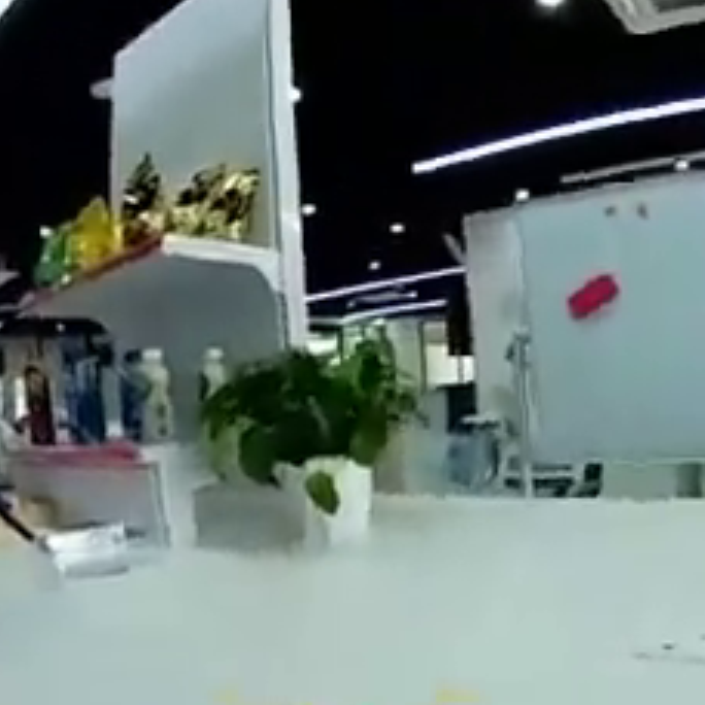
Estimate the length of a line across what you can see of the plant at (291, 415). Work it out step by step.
Actual size ≈ 33.9 cm
Endpoints: (209, 432), (412, 391)
Apparent size = √((412 - 209)² + (432 - 391)²) = 207 px
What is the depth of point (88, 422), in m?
1.351
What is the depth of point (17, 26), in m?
2.497
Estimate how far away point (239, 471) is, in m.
1.042
